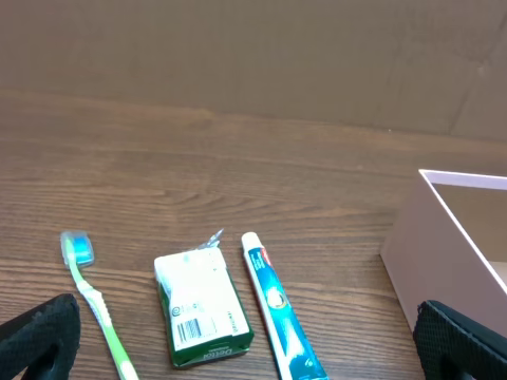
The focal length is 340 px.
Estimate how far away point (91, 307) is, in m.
0.262
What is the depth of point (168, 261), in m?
0.277
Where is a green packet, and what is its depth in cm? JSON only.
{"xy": [210, 333], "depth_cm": 22.9}
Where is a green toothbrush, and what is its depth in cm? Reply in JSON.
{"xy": [76, 247], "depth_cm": 30.1}
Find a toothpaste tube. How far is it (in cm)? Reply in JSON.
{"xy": [289, 347], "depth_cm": 24.4}
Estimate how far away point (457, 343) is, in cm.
7.7
